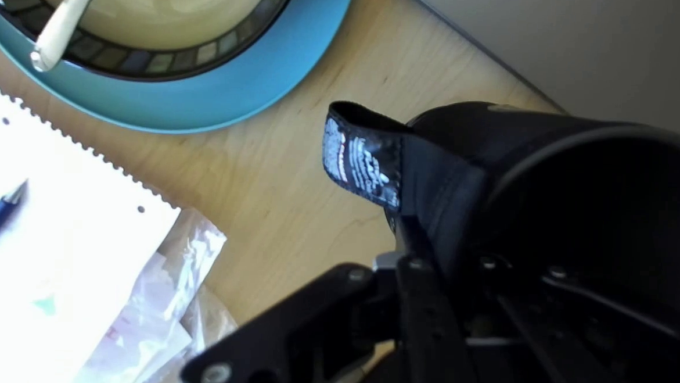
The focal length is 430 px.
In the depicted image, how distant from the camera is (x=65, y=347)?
0.331 m

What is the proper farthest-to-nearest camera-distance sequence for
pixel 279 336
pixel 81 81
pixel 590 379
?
pixel 81 81
pixel 279 336
pixel 590 379

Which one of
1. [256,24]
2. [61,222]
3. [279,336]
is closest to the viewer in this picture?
[279,336]

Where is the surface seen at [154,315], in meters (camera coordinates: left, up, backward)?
(0.144, -0.096, -0.330)

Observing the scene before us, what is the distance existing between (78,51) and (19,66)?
7.4cm

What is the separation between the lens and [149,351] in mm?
339

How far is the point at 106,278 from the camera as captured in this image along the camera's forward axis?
0.316 metres

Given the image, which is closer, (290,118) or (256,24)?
(256,24)

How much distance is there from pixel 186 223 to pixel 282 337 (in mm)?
241

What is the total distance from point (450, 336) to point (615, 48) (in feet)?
0.905

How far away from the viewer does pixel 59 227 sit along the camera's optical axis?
0.314 meters

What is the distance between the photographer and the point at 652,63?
0.280m

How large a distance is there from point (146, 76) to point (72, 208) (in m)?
0.119

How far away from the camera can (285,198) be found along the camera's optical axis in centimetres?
32.9

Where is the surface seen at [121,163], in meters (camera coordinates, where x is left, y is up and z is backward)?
(0.164, 0.021, -0.323)

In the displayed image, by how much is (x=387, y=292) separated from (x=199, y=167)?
0.239 metres

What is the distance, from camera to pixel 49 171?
0.304 meters

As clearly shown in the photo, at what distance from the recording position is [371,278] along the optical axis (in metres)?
0.123

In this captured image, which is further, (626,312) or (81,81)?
(81,81)

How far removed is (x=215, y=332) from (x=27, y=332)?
0.472 feet

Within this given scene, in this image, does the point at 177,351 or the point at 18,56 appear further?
the point at 177,351

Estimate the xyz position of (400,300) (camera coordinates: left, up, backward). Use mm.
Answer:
(-15, -26, -103)

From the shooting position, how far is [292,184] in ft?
1.068
